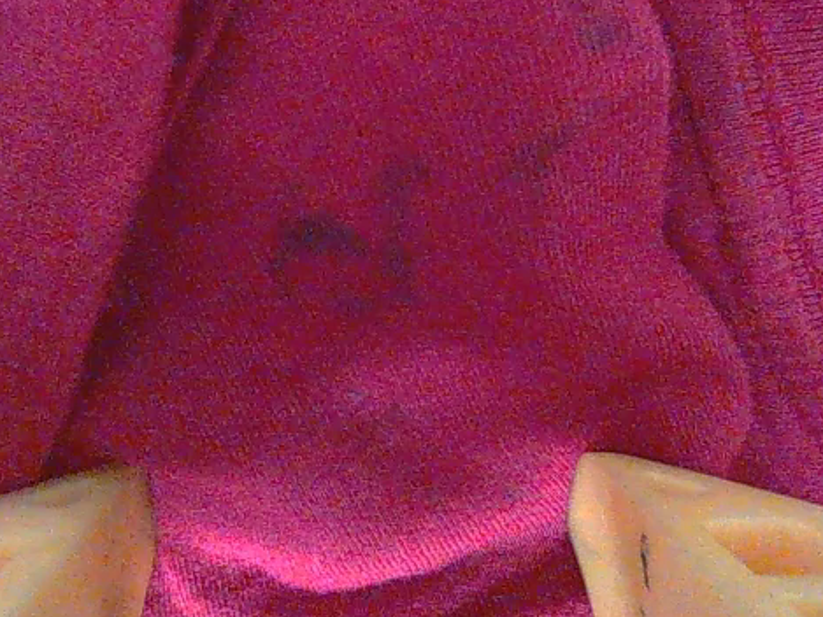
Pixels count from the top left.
Query: the move, not forward, that aims the claw at the red cloth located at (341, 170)?
(A) 0.3 cm to the left, 4.4 cm up
(B) 0.3 cm to the left, 4.4 cm down
Result: (A)
Query: So how far away from us is the red cloth in this picture?
(A) 2.4 cm
(B) 4.4 cm
(C) 8.1 cm
Result: (C)
